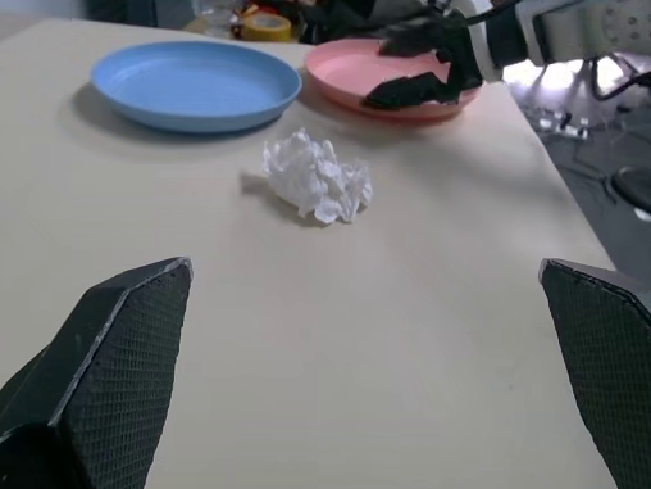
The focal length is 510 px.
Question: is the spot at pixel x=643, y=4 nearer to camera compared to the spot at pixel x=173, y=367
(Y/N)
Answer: N

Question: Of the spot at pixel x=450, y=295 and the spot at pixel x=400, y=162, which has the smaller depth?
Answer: the spot at pixel x=450, y=295

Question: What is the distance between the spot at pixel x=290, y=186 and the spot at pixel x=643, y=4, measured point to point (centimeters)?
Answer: 28 centimeters

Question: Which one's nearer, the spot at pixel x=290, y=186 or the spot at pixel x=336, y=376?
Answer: the spot at pixel x=336, y=376

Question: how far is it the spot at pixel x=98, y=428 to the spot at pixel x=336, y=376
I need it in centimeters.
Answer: 19 centimeters

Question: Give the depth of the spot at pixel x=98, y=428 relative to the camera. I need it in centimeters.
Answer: 6 centimeters

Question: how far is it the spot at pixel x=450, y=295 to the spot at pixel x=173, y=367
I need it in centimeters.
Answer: 23 centimeters

